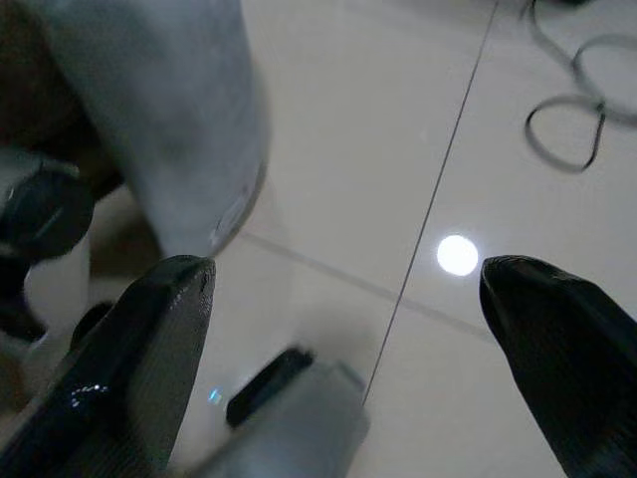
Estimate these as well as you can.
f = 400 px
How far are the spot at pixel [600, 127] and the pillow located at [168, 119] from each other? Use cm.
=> ~78.1 cm
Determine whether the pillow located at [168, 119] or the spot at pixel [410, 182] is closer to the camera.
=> the pillow located at [168, 119]
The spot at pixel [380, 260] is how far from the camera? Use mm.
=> About 657 mm.
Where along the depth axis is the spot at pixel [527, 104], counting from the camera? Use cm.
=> About 77.8 cm.
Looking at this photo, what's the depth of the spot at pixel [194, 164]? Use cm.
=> 45.9 cm.
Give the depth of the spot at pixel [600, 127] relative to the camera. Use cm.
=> Estimated at 76.6 cm.
